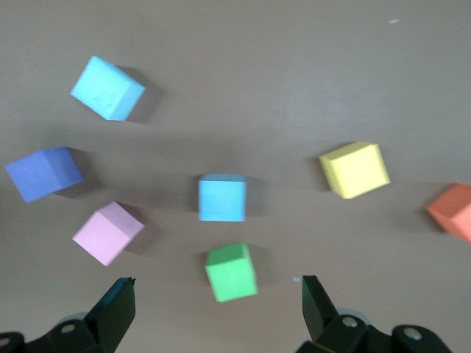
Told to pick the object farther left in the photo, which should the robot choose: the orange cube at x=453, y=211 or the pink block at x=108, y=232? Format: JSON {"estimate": "the pink block"}
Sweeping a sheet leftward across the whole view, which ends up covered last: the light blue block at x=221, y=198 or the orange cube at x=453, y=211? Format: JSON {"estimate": "the light blue block"}
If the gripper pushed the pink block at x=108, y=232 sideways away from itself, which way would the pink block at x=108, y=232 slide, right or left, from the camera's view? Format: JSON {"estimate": "left"}
